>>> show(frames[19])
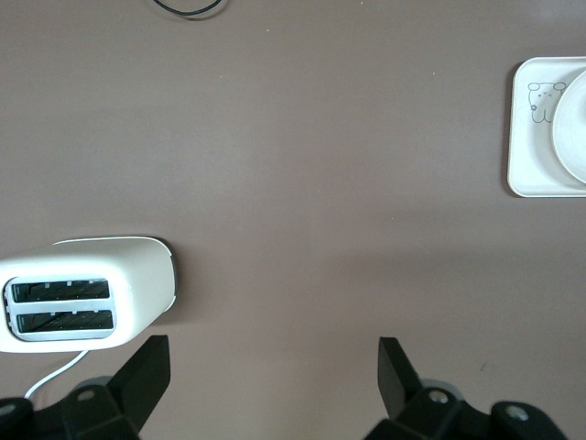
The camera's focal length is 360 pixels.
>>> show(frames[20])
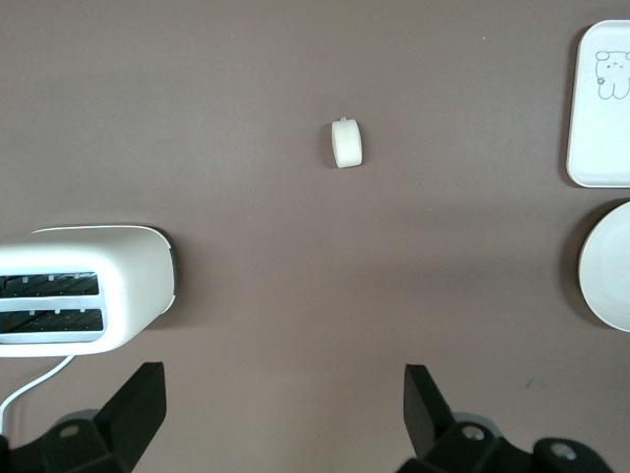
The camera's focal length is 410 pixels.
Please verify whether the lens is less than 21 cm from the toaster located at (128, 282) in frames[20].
No
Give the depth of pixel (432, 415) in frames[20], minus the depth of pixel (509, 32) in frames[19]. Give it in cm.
-44.3 cm
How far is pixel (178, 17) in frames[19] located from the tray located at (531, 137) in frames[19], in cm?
60.3 cm
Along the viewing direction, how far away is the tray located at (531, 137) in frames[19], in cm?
57.4 cm
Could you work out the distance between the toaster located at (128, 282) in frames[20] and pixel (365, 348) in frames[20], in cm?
35.1 cm
